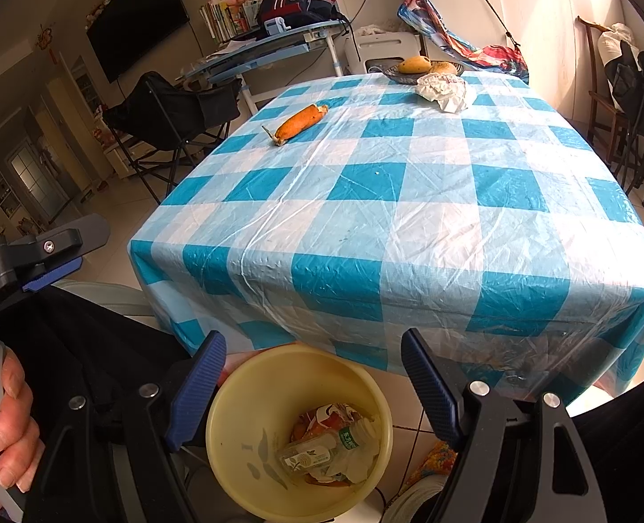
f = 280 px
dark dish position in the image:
[402, 78]
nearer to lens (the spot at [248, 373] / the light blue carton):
No light blue carton in this image.
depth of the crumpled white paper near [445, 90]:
0.266 meters.
